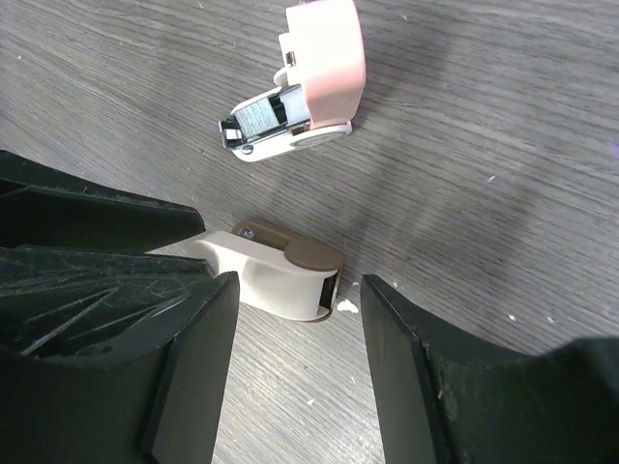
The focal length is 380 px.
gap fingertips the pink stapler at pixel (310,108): 70 millimeters
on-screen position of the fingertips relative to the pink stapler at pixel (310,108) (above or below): below
